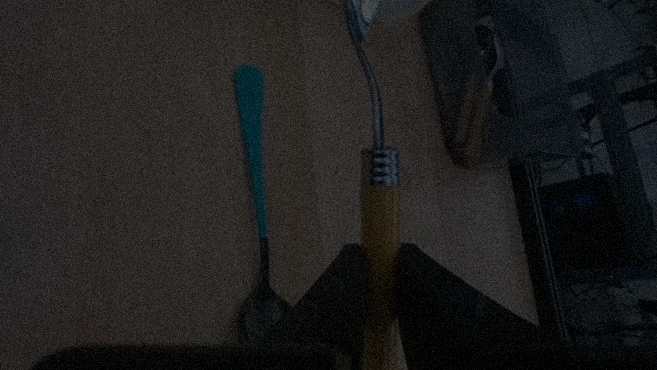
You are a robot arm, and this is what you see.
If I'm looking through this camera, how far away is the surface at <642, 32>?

385.4 centimeters.

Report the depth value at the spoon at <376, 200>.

9.6 centimeters.

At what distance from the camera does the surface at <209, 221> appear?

22.3 centimeters.

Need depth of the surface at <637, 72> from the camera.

238.8 centimeters.

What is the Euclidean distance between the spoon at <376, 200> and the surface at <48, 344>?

15.4 centimeters.

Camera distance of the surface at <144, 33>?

22.6 centimeters.

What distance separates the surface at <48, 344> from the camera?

16.5 centimeters.

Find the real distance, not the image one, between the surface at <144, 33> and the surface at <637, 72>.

297.3 centimeters.

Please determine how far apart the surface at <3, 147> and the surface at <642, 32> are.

507.5 centimeters.

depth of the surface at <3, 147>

17.2 centimeters.

